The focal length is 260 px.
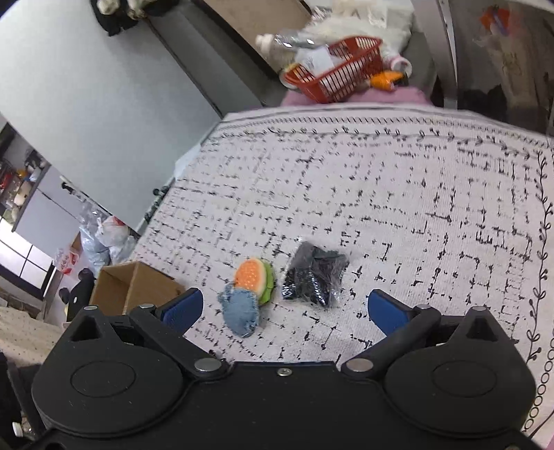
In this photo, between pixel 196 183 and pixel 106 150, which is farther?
pixel 106 150

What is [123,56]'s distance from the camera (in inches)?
38.17

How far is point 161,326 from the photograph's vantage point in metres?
0.07

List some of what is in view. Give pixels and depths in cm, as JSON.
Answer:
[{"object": "denim toy", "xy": [241, 307], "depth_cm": 27.8}]

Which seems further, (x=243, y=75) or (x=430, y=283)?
(x=243, y=75)

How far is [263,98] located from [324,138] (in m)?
0.35

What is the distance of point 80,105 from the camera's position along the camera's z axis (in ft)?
2.95

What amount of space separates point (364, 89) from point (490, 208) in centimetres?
35.3

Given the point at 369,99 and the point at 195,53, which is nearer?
the point at 369,99

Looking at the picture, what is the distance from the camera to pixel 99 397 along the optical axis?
35 millimetres

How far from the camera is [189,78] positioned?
1.33 meters

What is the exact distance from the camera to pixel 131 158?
4.034 ft

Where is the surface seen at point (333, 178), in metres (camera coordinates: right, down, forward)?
(0.070, -0.071, 0.358)

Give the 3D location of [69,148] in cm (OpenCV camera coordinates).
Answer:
(-110.0, -40.7, 93.0)

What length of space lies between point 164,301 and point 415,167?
1.276 ft

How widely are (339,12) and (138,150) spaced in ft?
3.99

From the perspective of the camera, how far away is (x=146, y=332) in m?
0.07

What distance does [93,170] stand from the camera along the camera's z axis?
1075mm
